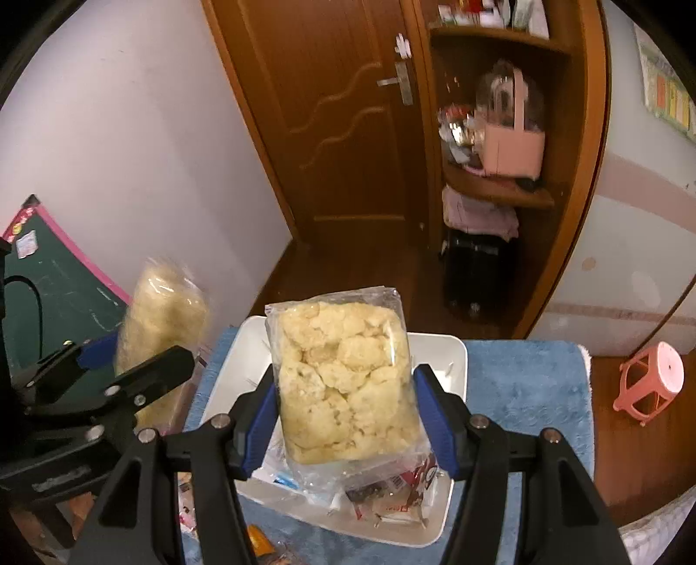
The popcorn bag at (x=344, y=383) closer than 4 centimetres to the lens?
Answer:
no
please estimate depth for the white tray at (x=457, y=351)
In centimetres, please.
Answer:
Around 30.3 centimetres.
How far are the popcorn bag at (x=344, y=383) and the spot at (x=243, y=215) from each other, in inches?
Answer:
It comes to 51.7 inches.
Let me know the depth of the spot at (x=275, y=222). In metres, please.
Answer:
1.483 metres from the camera.
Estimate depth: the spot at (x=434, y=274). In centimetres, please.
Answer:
Its depth is about 135.6 centimetres.
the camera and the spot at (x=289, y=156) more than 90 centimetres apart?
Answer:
yes
